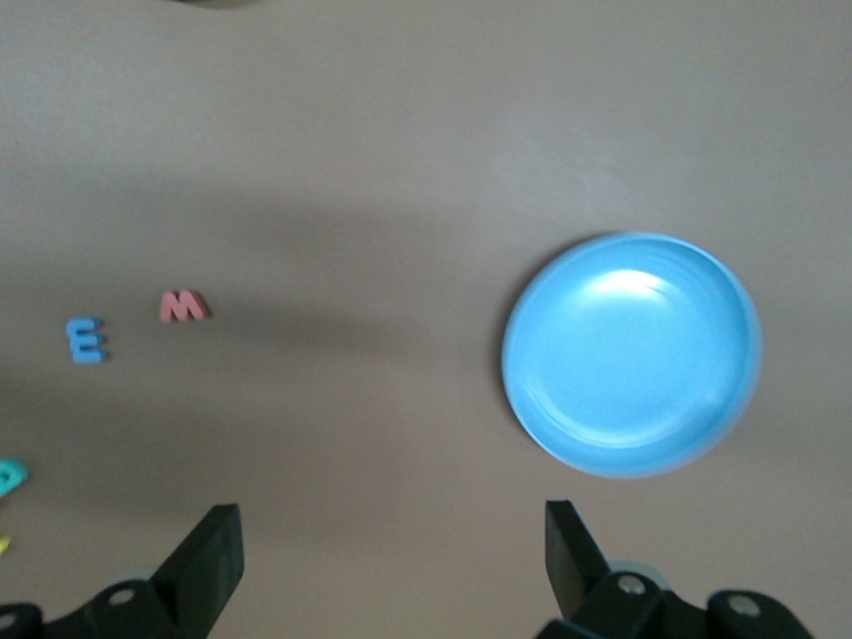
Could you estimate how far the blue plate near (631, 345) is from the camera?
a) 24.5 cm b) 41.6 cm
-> b
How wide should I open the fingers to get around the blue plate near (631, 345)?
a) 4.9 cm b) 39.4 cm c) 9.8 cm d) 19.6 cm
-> d
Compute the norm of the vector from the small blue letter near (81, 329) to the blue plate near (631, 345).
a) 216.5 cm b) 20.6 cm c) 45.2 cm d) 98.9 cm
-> c
